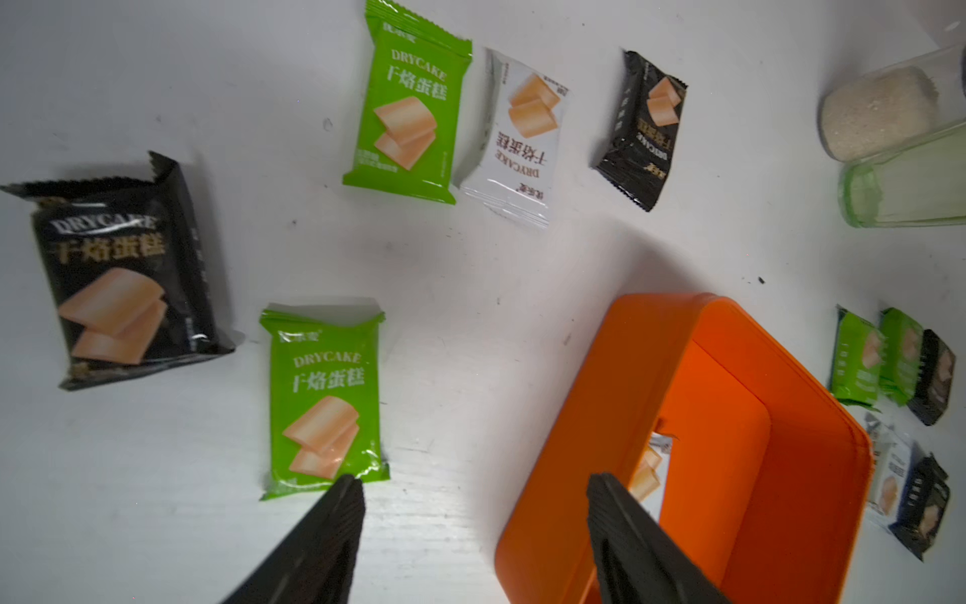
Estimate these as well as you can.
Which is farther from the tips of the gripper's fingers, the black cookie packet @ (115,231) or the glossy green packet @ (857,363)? The glossy green packet.
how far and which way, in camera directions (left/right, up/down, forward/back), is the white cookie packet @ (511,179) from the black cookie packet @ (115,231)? Right by 0.15 m / up by 0.04 m / forward by 0.06 m.
